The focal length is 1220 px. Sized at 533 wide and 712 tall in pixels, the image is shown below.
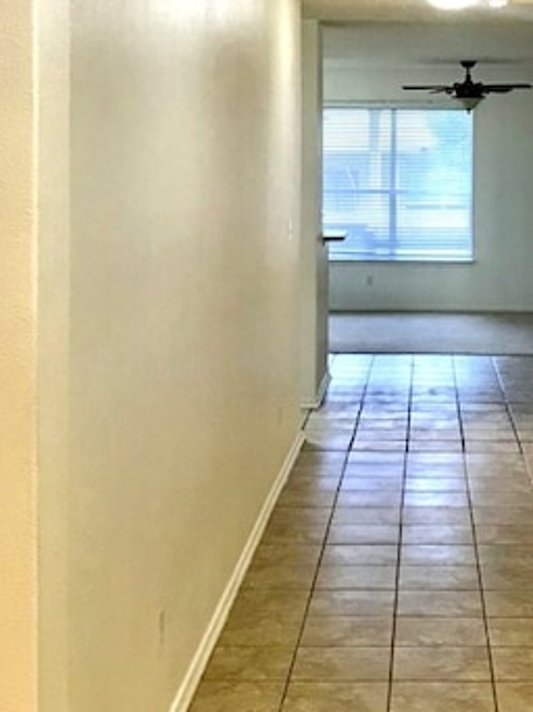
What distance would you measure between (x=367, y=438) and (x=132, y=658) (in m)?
4.32

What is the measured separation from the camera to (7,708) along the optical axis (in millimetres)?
2250

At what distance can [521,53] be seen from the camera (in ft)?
36.4

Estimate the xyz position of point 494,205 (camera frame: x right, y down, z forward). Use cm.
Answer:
(246, -162, 1300)

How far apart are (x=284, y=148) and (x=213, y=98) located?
2107 mm

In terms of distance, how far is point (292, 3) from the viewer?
6.71 meters

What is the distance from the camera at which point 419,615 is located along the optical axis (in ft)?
15.3

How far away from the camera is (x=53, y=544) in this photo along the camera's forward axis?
2282 mm

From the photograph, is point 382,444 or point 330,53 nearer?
point 382,444

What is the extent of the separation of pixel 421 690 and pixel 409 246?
9551 millimetres

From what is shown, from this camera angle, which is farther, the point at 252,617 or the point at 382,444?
the point at 382,444

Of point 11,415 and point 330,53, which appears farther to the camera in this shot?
point 330,53

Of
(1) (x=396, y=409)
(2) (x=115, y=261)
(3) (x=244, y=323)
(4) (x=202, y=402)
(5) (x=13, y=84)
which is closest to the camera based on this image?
(5) (x=13, y=84)

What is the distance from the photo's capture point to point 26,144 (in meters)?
2.07

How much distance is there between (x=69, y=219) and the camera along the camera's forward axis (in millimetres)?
2351

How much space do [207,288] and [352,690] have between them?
1.35 m

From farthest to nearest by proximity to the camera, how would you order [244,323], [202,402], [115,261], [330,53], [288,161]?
[330,53] → [288,161] → [244,323] → [202,402] → [115,261]

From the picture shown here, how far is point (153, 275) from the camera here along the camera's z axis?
10.6 ft

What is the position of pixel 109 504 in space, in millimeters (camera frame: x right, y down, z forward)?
(-347, 324, 2892)

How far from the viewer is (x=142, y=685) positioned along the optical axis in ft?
11.0

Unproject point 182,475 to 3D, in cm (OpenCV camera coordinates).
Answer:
(-24, 34, 375)

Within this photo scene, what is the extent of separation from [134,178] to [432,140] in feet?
34.3

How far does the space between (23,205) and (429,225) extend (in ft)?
37.4
